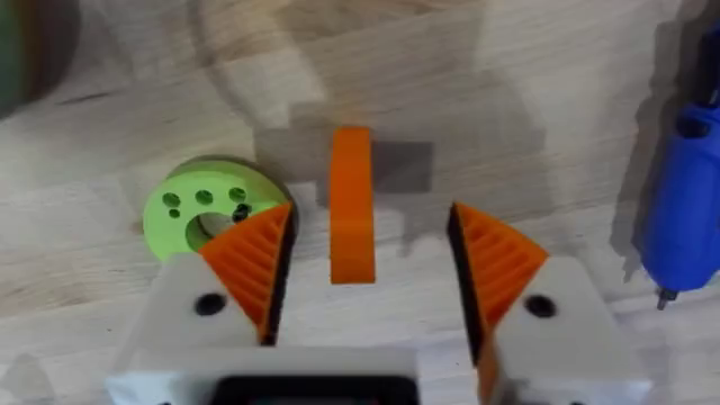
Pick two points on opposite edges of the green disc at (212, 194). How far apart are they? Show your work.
True size: about 7.8 cm
Opposite edges: (144, 231), (257, 171)
Apparent size = sqrt((257 - 144)^2 + (231 - 171)^2) = 128 px
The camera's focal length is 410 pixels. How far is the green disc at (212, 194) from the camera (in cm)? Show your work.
Depth = focal length * true size / apparent size = 410 * 7.8 / 128 = 25.0 cm
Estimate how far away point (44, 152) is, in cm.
24.2
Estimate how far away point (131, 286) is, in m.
0.293
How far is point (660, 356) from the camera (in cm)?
33.5
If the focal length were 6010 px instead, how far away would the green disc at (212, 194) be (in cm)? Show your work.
Depth = focal length * true size / apparent size = 6010 * 7.8 / 128 = 366.2 cm
